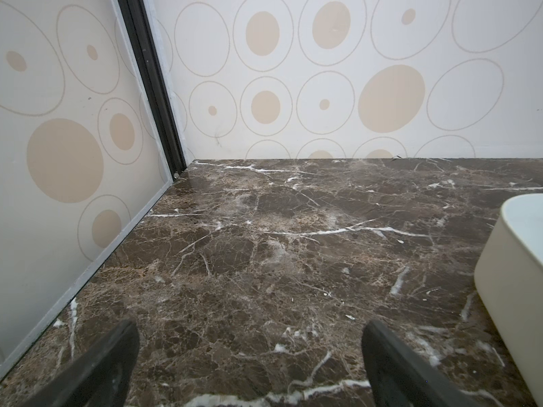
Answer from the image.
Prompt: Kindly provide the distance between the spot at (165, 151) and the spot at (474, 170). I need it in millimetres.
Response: 576 millimetres

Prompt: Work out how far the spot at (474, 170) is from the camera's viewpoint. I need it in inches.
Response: 16.1 inches

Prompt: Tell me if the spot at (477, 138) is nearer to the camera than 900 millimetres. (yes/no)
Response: yes

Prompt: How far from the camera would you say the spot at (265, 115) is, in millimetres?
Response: 460 millimetres

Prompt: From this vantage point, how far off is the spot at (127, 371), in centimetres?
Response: 8.1 centimetres

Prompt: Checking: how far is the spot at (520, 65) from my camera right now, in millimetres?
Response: 388 millimetres

